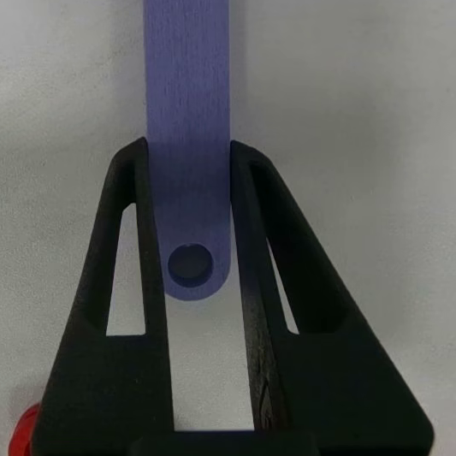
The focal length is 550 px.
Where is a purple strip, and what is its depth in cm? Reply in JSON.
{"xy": [186, 50], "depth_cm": 11.0}
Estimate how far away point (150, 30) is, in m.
0.109
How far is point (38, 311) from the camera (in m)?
0.132
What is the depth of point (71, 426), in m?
0.067
